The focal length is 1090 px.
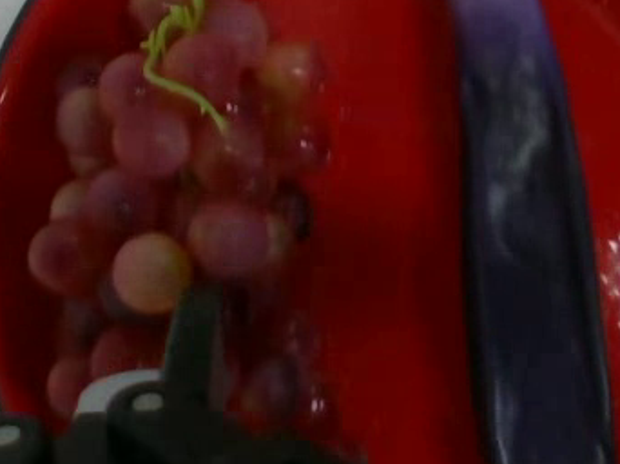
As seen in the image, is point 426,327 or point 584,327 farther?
point 426,327

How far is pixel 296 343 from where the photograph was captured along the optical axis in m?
0.32

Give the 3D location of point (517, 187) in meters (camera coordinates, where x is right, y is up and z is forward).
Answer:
(0.057, 0.012, 0.301)

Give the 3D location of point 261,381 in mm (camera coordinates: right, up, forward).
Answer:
(-13, -41, 304)

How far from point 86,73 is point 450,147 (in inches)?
4.44

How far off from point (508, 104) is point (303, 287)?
8.7cm

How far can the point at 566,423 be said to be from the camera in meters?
0.30

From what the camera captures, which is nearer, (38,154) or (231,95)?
(231,95)

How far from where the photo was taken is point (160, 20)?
31.1 cm

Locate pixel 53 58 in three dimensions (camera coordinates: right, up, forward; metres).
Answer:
(-0.078, 0.052, 0.328)

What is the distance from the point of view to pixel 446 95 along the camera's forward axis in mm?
338

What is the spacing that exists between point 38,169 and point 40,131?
1.2 cm

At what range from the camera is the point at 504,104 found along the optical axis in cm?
30.1

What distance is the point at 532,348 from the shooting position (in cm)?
30.2

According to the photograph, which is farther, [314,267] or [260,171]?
[314,267]

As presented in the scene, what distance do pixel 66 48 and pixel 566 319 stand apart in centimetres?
16.7

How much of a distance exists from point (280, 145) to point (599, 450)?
0.396 ft

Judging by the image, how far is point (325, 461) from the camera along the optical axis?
0.378 feet

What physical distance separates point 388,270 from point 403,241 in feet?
0.03

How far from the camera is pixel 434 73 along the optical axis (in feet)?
1.11

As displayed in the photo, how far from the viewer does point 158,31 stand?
30.2 centimetres
